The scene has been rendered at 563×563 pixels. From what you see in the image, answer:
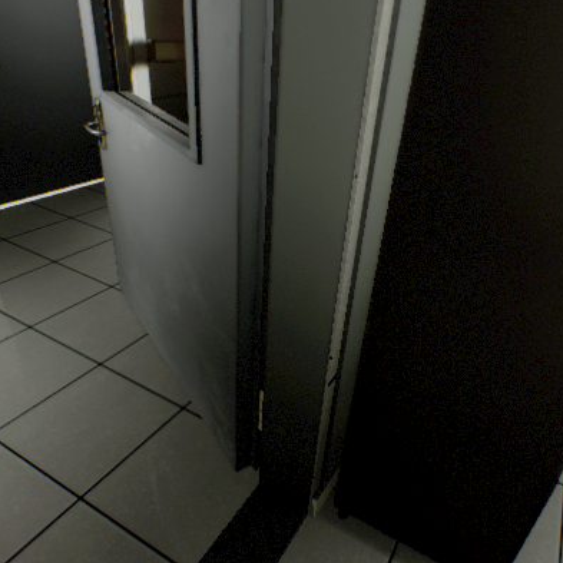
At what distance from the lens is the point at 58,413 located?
1.95m

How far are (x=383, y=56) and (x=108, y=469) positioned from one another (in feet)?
5.34

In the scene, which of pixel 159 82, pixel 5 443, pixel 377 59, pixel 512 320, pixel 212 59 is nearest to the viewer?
pixel 377 59

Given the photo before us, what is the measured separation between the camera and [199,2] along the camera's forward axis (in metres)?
1.10

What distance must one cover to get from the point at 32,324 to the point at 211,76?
6.09 feet

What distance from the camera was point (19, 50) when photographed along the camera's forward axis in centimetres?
343

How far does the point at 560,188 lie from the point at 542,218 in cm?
6

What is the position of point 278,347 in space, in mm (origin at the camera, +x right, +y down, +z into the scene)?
(-3, 189, 1312)

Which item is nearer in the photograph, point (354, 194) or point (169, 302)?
point (354, 194)

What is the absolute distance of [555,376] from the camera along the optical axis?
0.93 metres

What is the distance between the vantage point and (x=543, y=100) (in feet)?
2.49

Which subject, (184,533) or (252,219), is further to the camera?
(184,533)

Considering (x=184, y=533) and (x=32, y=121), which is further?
(x=32, y=121)

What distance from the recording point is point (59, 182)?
3996mm

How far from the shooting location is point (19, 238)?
10.7 feet

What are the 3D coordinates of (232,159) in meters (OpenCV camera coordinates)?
(-0.11, -0.30, 1.14)

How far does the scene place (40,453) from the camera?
69.9 inches

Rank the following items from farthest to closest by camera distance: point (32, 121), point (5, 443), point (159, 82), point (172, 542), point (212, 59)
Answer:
1. point (159, 82)
2. point (32, 121)
3. point (5, 443)
4. point (172, 542)
5. point (212, 59)

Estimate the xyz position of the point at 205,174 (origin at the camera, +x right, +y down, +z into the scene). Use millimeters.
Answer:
(-205, -298, 1303)

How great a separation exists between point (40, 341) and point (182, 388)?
789mm

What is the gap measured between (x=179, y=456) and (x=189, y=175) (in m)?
1.06

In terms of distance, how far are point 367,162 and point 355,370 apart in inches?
27.8

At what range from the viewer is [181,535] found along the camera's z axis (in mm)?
1514
